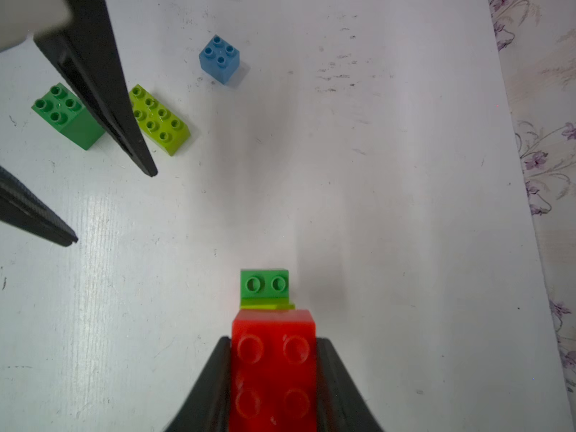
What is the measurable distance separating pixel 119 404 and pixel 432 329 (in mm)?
325

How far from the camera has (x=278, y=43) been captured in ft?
0.977

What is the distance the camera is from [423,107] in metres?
0.327

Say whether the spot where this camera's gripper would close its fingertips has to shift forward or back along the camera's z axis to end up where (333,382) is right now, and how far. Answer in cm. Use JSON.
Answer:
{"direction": "back", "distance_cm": 2.3}

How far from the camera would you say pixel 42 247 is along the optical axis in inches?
8.42

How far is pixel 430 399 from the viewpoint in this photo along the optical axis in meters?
0.271

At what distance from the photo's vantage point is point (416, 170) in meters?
0.311

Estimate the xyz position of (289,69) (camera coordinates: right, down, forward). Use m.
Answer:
(0.001, -0.167, 0.296)

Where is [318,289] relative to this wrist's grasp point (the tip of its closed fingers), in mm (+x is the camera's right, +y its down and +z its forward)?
(38, 23, 168)

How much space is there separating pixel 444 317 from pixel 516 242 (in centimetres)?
13.9

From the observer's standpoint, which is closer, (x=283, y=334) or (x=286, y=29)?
(x=283, y=334)

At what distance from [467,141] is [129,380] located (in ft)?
1.514

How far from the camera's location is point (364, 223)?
0.937 feet

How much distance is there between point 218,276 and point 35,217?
0.159 metres

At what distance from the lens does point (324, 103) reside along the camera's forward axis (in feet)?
0.979

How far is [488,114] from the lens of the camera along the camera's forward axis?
34.7 cm

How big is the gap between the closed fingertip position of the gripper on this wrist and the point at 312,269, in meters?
0.172

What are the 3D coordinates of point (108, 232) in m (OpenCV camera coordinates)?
(-0.178, 0.015, 0.228)

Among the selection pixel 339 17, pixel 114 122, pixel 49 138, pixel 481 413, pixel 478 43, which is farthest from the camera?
pixel 478 43

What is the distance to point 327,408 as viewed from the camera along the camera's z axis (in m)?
0.074

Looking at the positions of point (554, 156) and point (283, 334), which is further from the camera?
point (554, 156)

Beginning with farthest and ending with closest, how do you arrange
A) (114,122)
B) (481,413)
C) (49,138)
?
(481,413) > (49,138) > (114,122)

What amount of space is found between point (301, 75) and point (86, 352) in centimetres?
35.3

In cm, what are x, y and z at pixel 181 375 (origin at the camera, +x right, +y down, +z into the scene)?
(-10.2, 14.1, 22.4)

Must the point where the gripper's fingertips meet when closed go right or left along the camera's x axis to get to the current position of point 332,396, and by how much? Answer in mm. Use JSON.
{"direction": "right", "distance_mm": 18}

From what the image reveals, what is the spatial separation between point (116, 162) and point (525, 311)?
1.620ft

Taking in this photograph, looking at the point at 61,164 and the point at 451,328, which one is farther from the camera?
the point at 451,328
